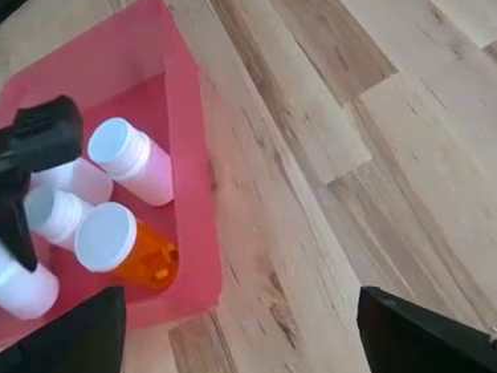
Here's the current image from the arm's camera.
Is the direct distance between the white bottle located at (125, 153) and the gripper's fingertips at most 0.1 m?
No.
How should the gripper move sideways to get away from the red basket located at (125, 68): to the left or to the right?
Right.
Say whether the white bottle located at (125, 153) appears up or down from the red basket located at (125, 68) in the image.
Down.
